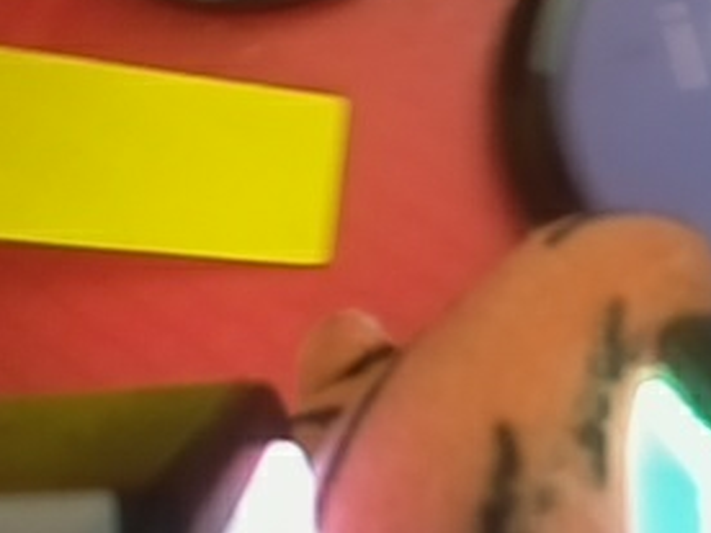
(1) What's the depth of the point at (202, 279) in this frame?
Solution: 159 mm
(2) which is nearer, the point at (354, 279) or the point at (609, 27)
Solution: the point at (609, 27)
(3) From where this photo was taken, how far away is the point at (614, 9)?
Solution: 114 mm
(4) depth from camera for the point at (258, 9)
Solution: 151 mm
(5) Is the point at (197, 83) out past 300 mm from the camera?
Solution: no
